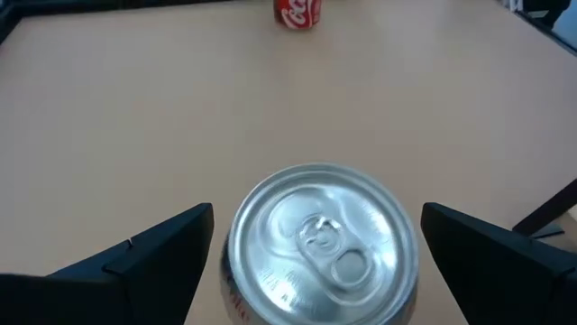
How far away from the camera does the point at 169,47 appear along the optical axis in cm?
39.3

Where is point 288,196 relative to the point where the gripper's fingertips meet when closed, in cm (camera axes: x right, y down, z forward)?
(-1.1, -0.5, 2.4)

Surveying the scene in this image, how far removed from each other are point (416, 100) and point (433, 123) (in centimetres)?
3.7

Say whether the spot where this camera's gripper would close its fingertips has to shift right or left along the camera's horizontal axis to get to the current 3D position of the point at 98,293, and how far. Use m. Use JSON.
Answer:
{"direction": "left", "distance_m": 0.045}

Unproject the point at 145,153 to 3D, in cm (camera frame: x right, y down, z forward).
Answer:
(-14.0, -1.1, 28.0)

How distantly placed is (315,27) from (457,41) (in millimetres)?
201

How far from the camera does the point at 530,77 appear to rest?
1.158 feet

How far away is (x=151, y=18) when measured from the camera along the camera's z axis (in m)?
0.443

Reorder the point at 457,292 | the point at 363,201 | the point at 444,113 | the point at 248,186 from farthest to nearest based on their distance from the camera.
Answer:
1. the point at 444,113
2. the point at 248,186
3. the point at 363,201
4. the point at 457,292

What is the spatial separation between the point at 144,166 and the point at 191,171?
45 mm

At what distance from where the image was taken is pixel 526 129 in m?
0.298

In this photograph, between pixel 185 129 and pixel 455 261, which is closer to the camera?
pixel 455 261

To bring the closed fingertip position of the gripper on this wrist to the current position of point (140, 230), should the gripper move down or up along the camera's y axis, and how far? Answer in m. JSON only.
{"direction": "down", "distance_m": 0.033}

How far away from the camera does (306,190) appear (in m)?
0.135

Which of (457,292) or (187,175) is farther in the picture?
(187,175)

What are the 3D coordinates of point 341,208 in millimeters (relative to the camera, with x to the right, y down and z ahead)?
(22, 19, 131)

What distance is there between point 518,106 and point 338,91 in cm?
19.9

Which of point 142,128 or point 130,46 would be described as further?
point 130,46

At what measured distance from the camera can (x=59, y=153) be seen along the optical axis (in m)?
0.281

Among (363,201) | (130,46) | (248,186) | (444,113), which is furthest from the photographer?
(130,46)

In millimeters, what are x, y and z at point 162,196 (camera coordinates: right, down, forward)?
(-111, 26, 252)

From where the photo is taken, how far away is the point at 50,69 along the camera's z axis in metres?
0.362

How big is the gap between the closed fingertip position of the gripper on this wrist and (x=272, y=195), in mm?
30

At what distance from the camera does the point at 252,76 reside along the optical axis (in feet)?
1.160

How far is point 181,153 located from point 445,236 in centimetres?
24.6

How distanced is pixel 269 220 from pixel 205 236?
3.5 cm

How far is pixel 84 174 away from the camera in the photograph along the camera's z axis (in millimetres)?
266
